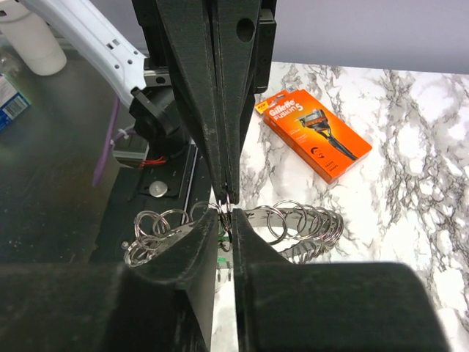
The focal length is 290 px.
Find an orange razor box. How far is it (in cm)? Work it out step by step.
Pixel: (319, 137)
Edge pixels: (281, 98), (351, 166)
Size in the image = √((351 − 281)² + (166 − 98)²) = 98 px
Physical size ≈ 18.2 cm
Depth = focal length × physical size / size in the image = 290 × 18.2 / 98 = 53.9 cm
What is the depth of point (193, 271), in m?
0.072
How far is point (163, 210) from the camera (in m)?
0.461
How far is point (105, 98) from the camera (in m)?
0.582
